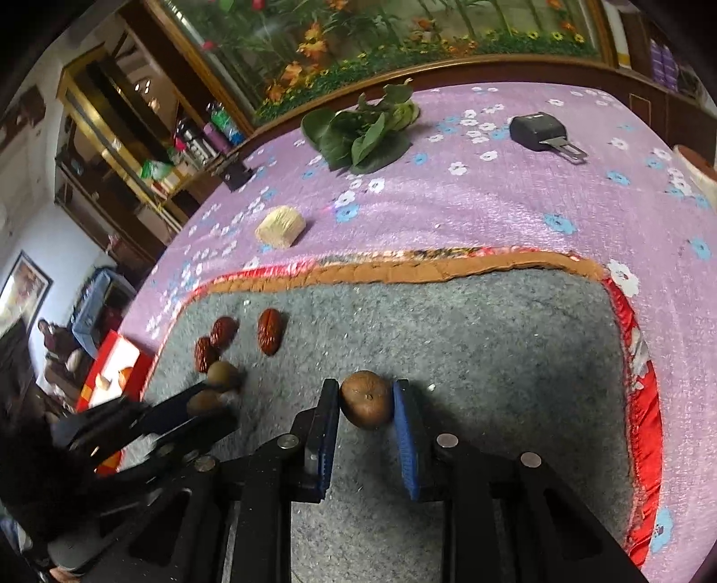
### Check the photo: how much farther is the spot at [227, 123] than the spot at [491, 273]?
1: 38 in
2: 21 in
1

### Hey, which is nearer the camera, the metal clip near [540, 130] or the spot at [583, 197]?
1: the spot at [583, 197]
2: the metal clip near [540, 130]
1

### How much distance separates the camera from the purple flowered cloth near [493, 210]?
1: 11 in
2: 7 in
2

